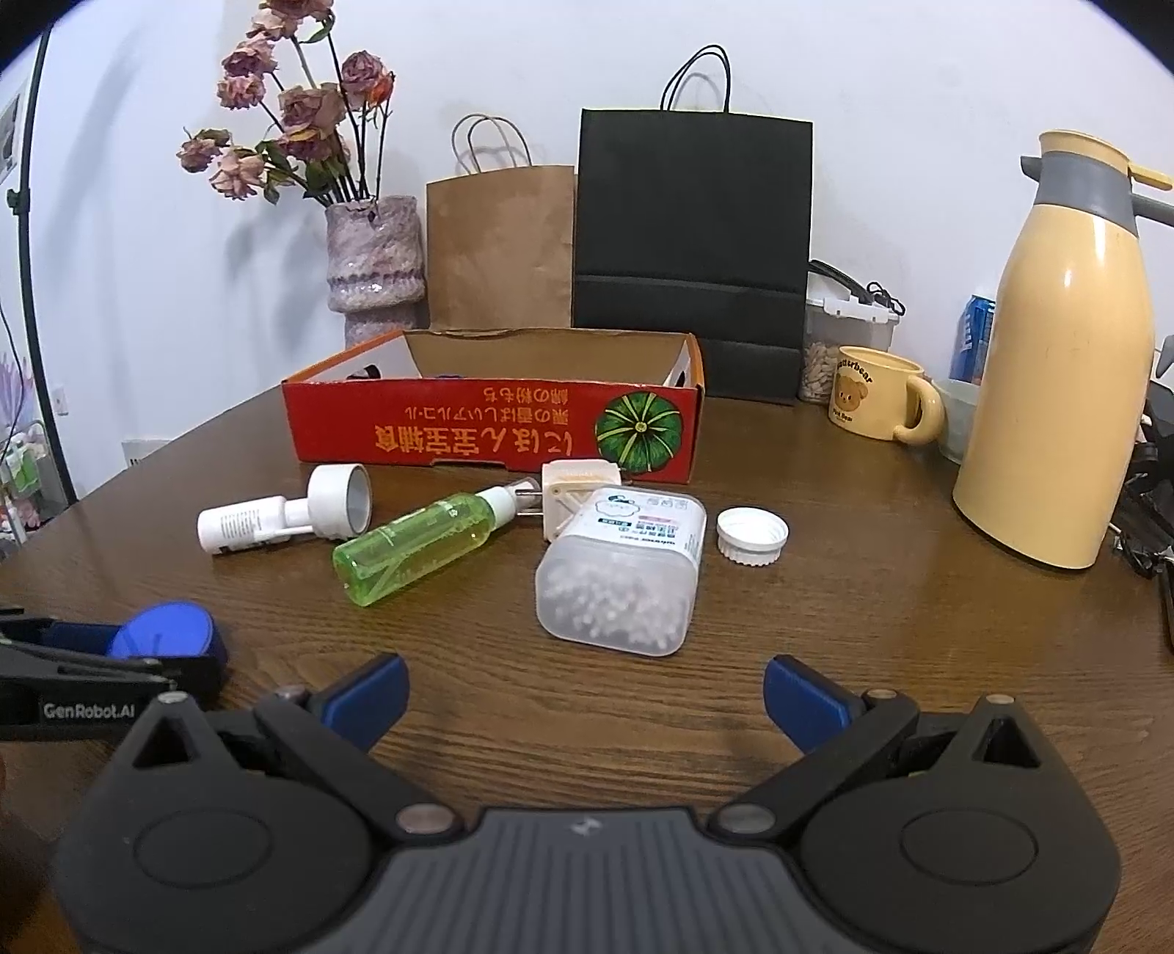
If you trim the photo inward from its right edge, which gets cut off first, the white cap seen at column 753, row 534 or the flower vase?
the white cap
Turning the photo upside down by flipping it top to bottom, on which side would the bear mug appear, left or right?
right
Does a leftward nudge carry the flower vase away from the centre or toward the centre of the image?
away from the centre
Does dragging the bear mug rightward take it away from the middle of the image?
yes
